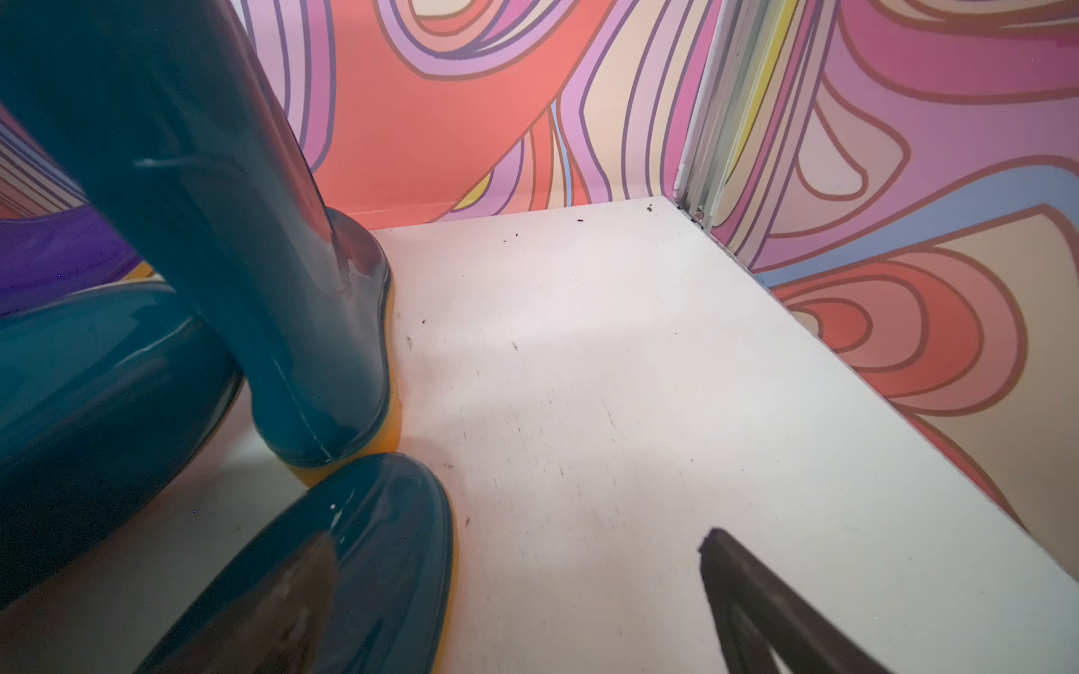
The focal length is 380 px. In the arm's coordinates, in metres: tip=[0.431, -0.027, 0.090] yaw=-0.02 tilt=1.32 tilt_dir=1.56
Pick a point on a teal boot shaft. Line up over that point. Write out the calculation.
Teal boot shaft: pixel (132, 82)
Spot straight below the gripper: (522, 643)
Error right in the image ≈ -0.085 m
Error up in the image ≈ 0.054 m
Image right, in the arm's axes = (cos(yaw), sin(yaw)) = (cos(-0.02), sin(-0.02)) = (1.000, -0.020)
Image up, in the arm's axes = (-sin(yaw), cos(yaw)) = (0.020, 1.000)
Move = error right * image right + error up * image up = -0.085 * (1.000, -0.020) + 0.054 * (0.020, 1.000) = (-0.084, 0.056) m
Goal = tip + move = (0.431, -0.027) + (-0.084, 0.056) = (0.347, 0.029) m
Length of the move = sqrt((-0.084)^2 + 0.056^2) = 0.101 m
Lined up before the move (within 0.02 m)? 0.101 >= 0.02, so no
